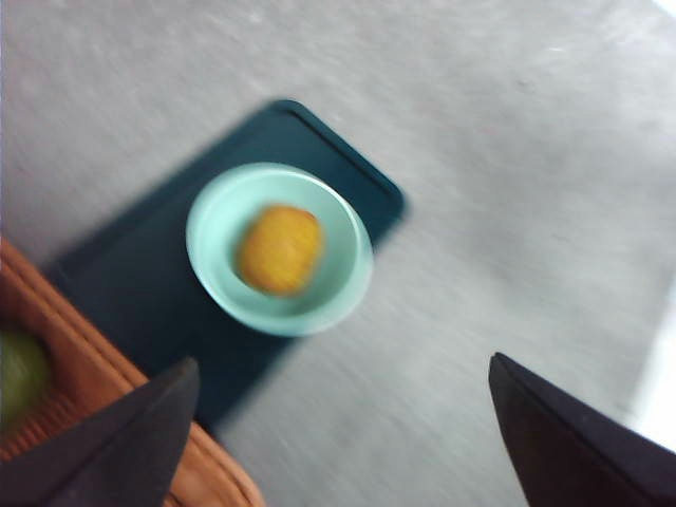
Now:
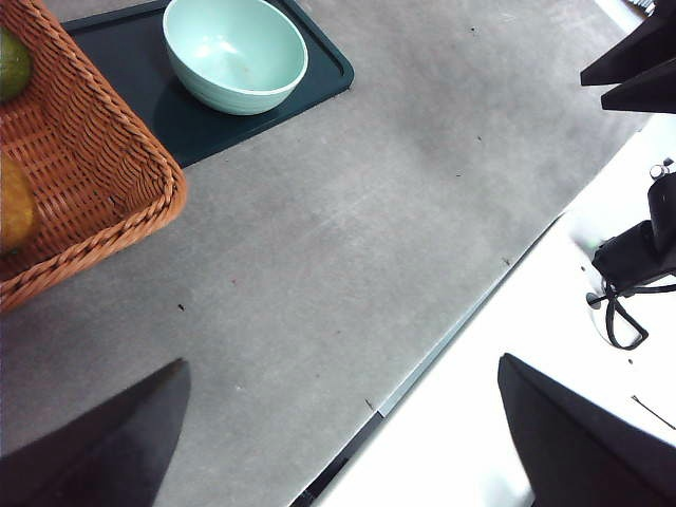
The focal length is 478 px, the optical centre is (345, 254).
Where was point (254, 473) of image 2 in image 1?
out of view
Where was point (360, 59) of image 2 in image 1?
[408, 174]
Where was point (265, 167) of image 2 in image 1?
[332, 371]
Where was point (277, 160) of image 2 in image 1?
[343, 354]
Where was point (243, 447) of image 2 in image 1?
out of view
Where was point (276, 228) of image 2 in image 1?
[361, 457]
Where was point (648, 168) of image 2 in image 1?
out of view
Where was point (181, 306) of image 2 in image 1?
out of view
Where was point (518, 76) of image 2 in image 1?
[584, 133]
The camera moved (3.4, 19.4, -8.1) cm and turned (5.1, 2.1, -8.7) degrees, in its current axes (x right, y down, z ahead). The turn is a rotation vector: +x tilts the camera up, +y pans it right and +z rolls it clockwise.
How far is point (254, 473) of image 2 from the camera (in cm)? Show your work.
Match in image 1: out of view, so can't triangulate
Depth by eye ≈ 31.9 cm
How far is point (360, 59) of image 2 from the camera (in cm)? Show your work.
Match in image 1: (408, 174)
Lens distortion: small
With the camera's turn undone = (408, 174) rotated by (-5.1, -2.1, 8.7) degrees = (398, 226)
Parallax in y = 226 − 59 = 167 px
Pixels from centre = 226 − 254 = -28 px
Depth = (focal length × move down − pixels from centre × move ahead) ÷ parallax = (478 × 19.4 − (-28) × (-8.1)) ÷ 167 = (9273.2 − 226.8) ÷ 167 = 9046.4 ÷ 167 = 54.2 cm
